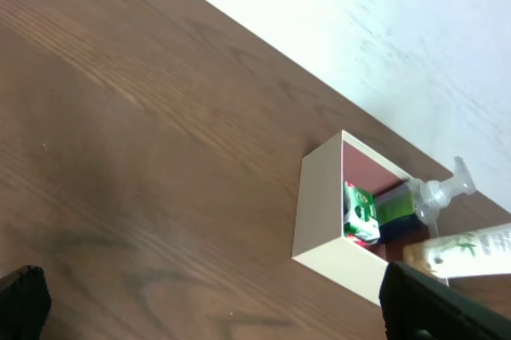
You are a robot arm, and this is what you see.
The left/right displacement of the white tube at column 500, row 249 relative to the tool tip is 32.8cm right.
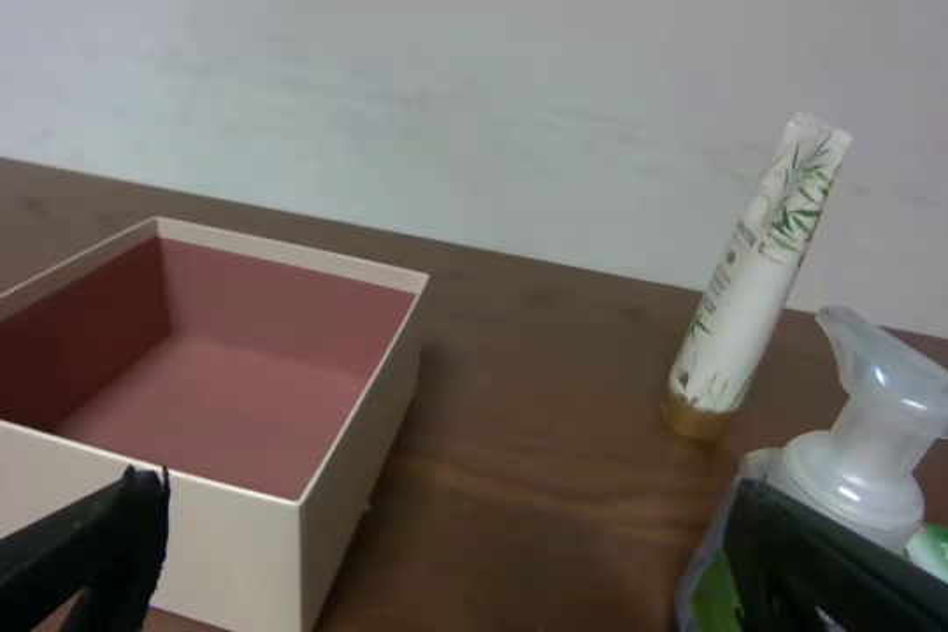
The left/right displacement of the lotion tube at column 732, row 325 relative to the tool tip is 16.9cm right.
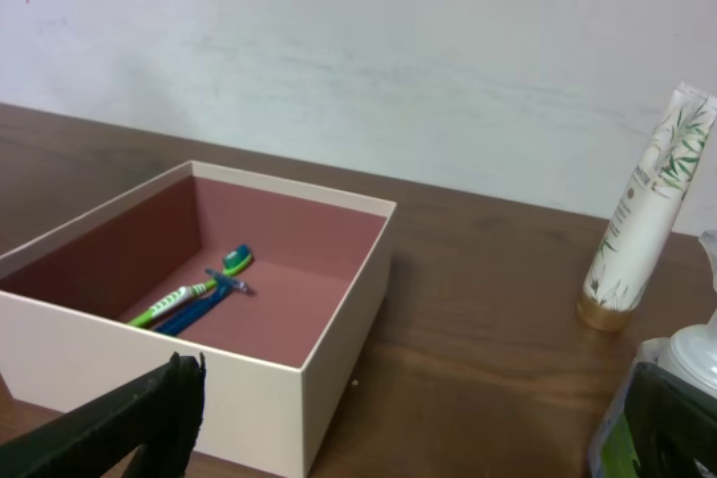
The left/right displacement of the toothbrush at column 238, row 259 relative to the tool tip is 15.9cm left.
